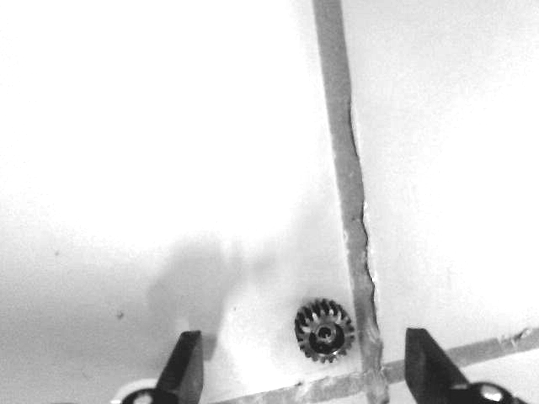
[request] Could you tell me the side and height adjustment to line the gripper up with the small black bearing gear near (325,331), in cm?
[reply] right 0.8 centimetres, up 0.9 centimetres
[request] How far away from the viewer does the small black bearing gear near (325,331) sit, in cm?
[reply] 15.1 centimetres
